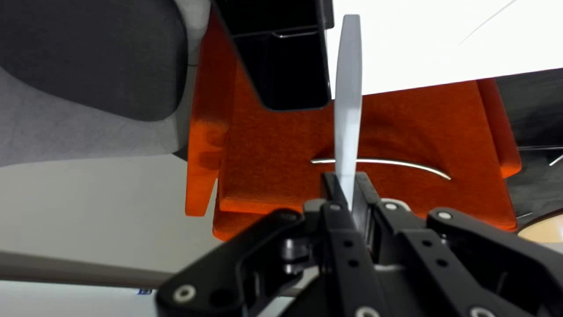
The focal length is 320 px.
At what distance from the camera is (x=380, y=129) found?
2.456 ft

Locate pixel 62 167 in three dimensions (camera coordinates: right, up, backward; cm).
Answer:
(-94.9, -3.6, -138.2)

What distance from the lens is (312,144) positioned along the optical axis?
2.242 feet

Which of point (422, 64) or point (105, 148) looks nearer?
point (422, 64)

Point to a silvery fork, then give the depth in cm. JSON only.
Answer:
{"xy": [349, 83], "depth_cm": 13.8}

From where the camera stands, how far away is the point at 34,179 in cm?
126.2

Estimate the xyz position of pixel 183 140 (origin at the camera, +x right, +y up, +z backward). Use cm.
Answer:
(-33.2, 6.3, -106.3)

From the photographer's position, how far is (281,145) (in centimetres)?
66.1

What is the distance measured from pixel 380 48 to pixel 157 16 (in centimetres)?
46.8

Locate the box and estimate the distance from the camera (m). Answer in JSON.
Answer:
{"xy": [286, 75], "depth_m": 0.289}

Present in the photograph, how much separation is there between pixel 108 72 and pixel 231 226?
0.48m

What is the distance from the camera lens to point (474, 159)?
795 millimetres

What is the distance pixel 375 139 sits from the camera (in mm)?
733

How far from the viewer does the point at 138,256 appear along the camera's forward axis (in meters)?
1.70

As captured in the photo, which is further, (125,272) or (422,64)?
(125,272)

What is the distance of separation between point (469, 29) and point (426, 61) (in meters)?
0.06

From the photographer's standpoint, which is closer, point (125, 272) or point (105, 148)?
point (105, 148)

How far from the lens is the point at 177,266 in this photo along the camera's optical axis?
6.430 feet

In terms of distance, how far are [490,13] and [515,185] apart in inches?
116.26
